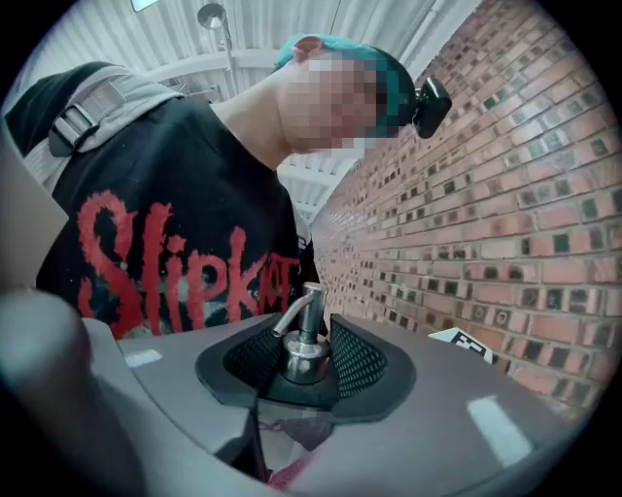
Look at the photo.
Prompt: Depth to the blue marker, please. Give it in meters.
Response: There isn't a blue marker in this view.

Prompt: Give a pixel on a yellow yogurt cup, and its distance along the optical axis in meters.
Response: The camera can't see the yellow yogurt cup from here.

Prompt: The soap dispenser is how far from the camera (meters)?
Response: The soap dispenser sits 0.096 meters from the camera.

